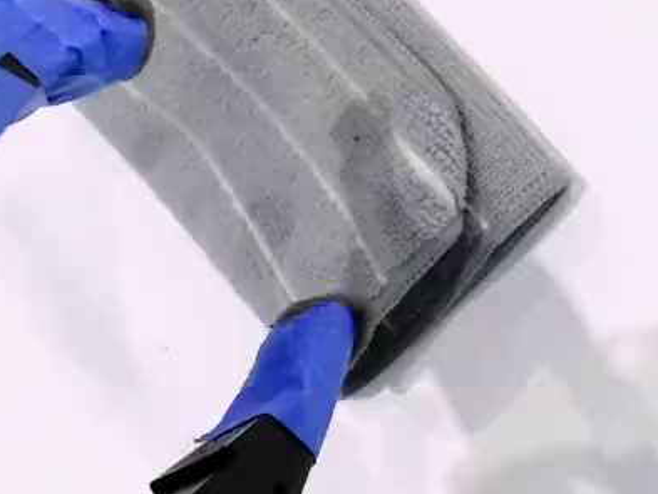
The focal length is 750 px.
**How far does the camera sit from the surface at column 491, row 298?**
18.4 cm.

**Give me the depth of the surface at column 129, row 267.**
24.2 cm.

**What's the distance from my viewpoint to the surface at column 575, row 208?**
17.4 cm.

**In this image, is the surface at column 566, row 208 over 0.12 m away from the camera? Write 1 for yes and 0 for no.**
1

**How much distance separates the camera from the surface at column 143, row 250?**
23.8 cm.

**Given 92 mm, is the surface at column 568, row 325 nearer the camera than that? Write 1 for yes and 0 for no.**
0

